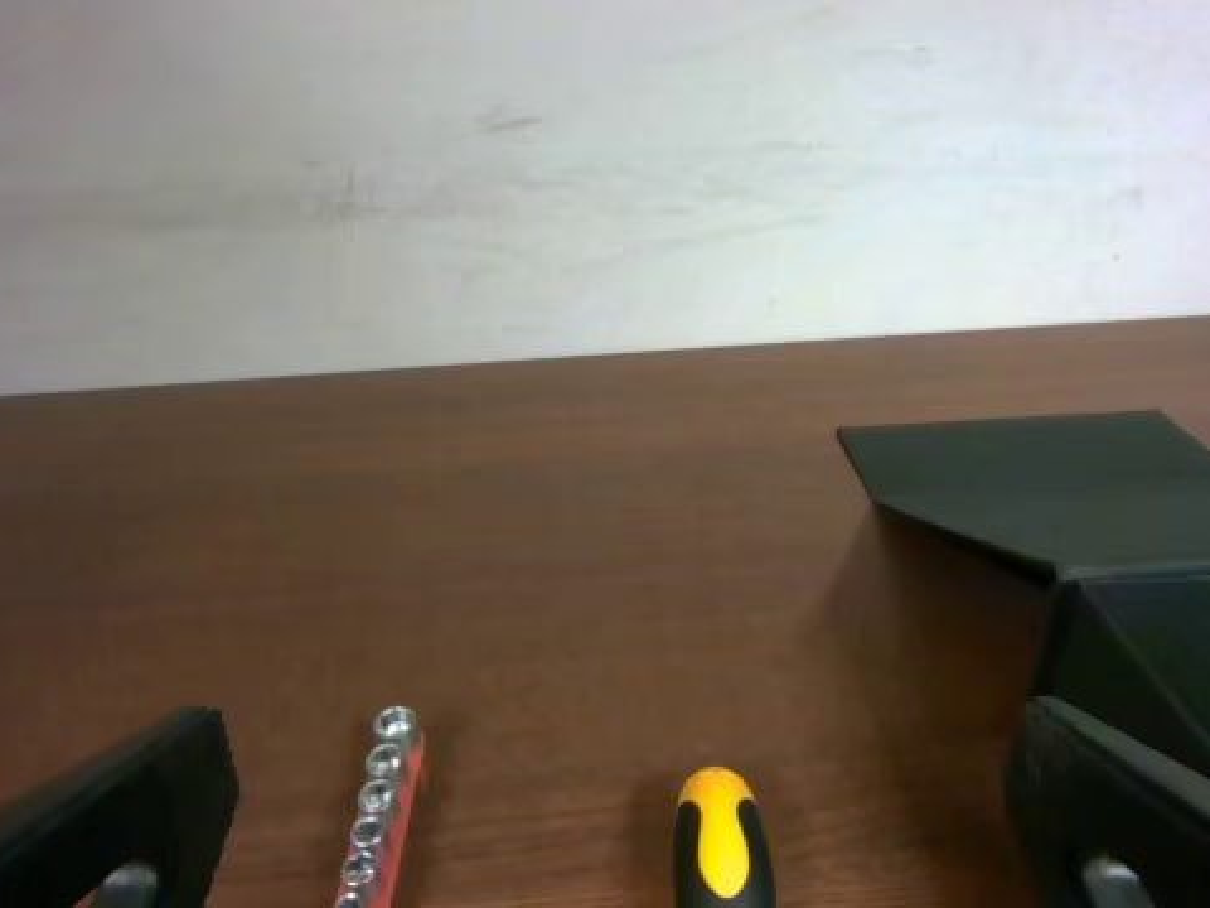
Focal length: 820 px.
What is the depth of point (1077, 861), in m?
0.083
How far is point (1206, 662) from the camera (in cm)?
27.1
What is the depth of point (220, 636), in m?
0.363
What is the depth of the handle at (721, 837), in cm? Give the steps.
True size: about 2.6 cm
Edge pixels: (674, 837), (765, 837)
Size in the image = 765 - 674 = 91 px
Depth = focal length * true size / size in the image = 820 * 2.6 / 91 = 23.4 cm
